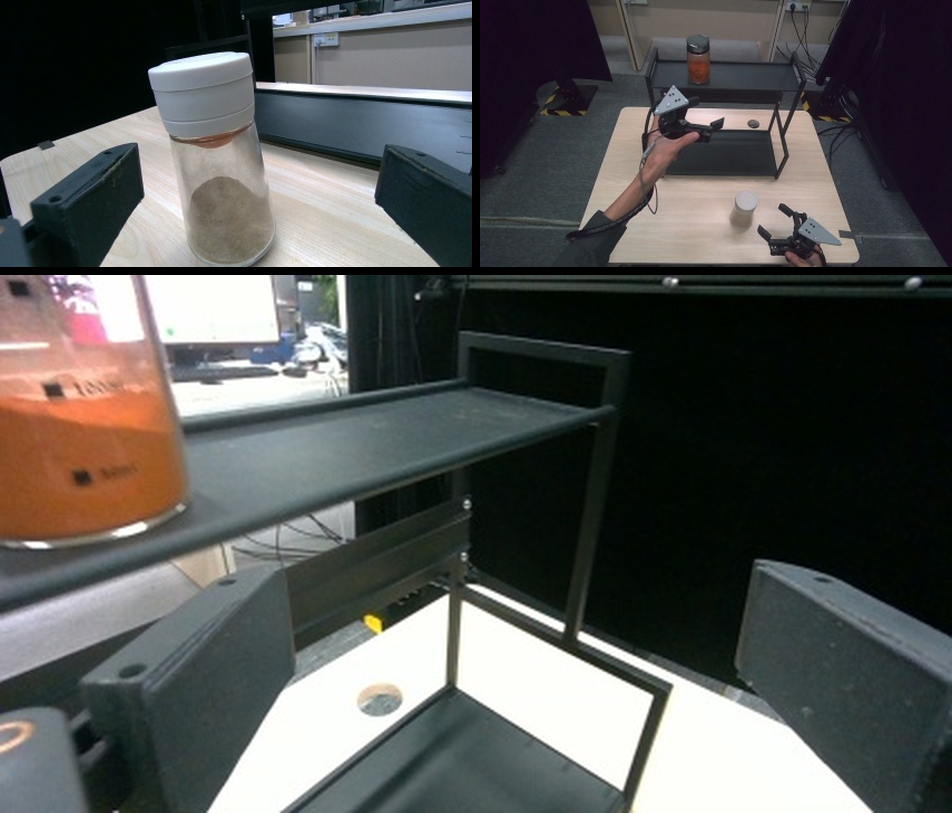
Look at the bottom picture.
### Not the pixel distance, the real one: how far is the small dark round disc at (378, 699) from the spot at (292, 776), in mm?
approx. 111 mm

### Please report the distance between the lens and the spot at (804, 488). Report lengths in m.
approx. 0.824 m

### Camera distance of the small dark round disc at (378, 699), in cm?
approx. 51.0 cm

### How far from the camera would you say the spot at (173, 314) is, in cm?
approx. 164.2 cm

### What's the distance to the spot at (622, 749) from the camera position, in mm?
approx. 475 mm

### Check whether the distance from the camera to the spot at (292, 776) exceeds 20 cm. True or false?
true

